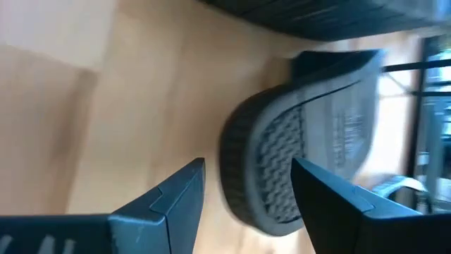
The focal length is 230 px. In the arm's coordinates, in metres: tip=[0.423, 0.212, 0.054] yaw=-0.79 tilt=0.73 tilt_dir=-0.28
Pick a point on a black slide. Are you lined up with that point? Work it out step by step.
Black slide: pixel (306, 120)
Where the gripper would land if lowered vertically: (194, 153)
Offset right in the picture ≈ 0.056 m
Offset up in the picture ≈ 0.023 m
Picture right, in the arm's axes = (cos(yaw), sin(yaw)) = (cos(-0.79), sin(-0.79)) = (0.704, -0.710)
Picture up, in the arm's axes = (-sin(yaw), cos(yaw)) = (0.710, 0.704)
Move = offset right · picture right + offset up · picture up = 0.056 · (0.704, -0.710) + 0.023 · (0.710, 0.704) = (0.056, -0.024) m
Goal = tip + move = (0.423, 0.212) + (0.056, -0.024) = (0.479, 0.188) m
Length of the move = √(0.056² + (-0.024)²) = 0.061 m
Lined up (within 0.02 m)? 0.061 ≥ 0.02, so no
